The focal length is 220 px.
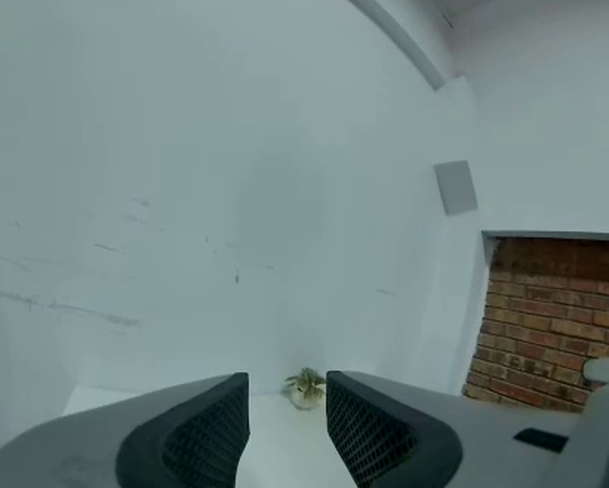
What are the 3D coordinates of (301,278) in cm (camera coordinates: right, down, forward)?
(-0.6, 7.7, 50.0)

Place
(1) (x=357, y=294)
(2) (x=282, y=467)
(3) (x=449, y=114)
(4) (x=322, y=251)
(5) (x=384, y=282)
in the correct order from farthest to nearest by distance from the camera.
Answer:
(3) (x=449, y=114) → (5) (x=384, y=282) → (1) (x=357, y=294) → (4) (x=322, y=251) → (2) (x=282, y=467)

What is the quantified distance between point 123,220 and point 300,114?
439 millimetres

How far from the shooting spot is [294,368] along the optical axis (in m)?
0.49

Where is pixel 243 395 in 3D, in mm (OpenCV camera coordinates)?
(-30, 76, 95)

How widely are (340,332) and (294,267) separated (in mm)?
236

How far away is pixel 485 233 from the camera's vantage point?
0.85 meters

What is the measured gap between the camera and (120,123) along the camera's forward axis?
0.29m

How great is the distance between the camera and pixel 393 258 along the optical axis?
703mm

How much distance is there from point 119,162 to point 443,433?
1.541ft

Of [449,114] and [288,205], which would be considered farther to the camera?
[449,114]

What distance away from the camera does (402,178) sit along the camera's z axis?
29.14 inches

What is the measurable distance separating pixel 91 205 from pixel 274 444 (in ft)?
1.67

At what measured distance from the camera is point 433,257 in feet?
2.87

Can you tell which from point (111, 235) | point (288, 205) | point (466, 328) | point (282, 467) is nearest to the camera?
point (282, 467)

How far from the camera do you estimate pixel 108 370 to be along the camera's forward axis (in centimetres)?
26.7

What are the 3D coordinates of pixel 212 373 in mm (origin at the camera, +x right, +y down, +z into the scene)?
(-180, 255, 377)

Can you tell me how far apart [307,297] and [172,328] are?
0.30m

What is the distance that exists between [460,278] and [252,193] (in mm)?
860

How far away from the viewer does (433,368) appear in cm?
76.2

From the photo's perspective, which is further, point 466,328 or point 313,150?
point 466,328

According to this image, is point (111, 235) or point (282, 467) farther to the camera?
point (111, 235)

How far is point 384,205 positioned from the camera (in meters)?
0.68
